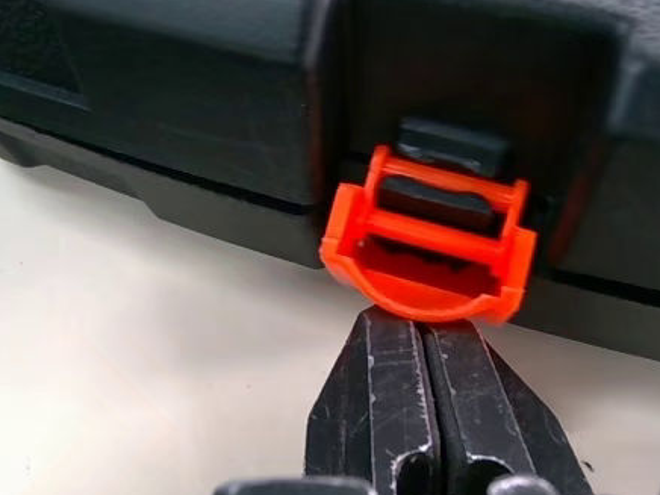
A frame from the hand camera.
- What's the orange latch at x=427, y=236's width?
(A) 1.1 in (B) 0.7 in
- A
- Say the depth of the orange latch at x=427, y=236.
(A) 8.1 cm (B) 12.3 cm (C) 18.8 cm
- A
